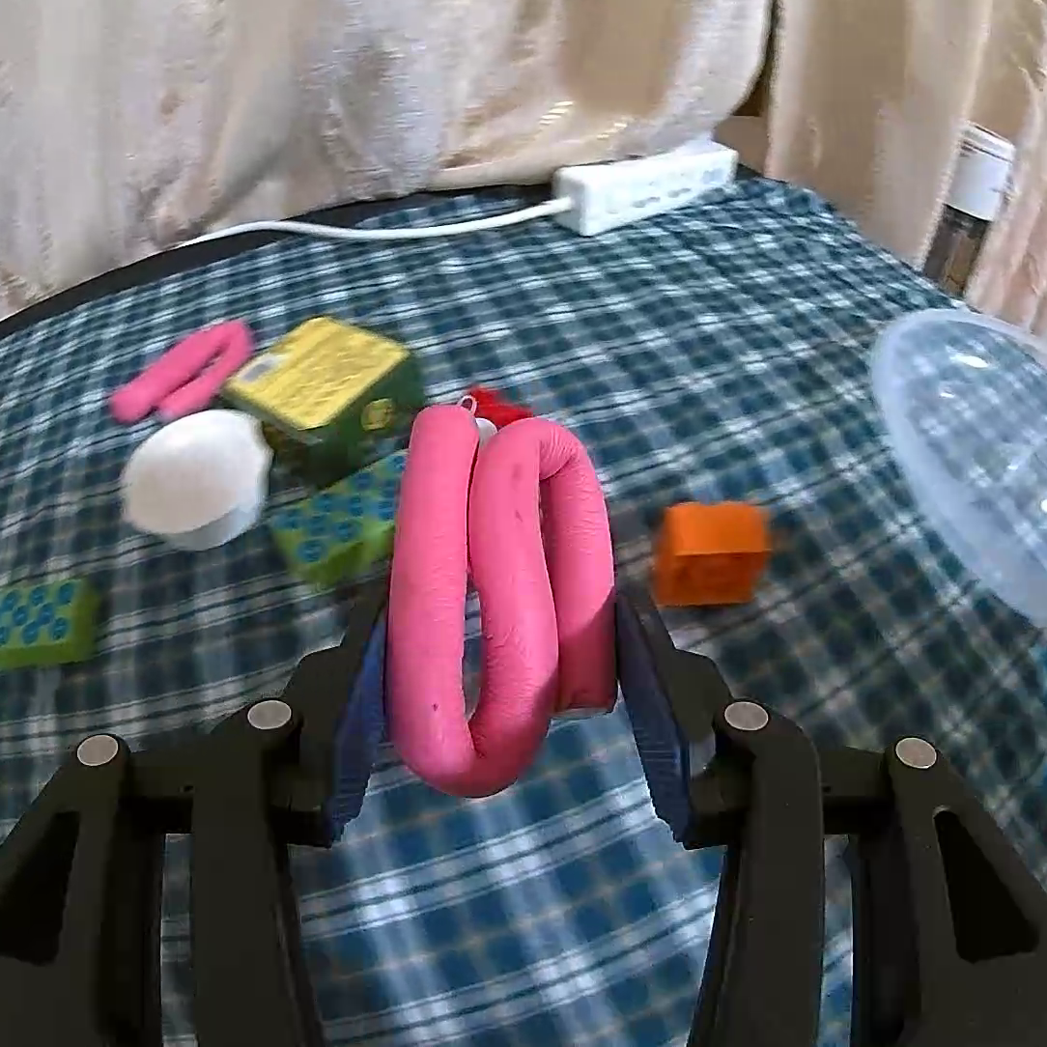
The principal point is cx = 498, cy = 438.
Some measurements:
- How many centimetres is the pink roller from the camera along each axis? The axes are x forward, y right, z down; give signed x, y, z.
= 10.4, -0.2, 2.7
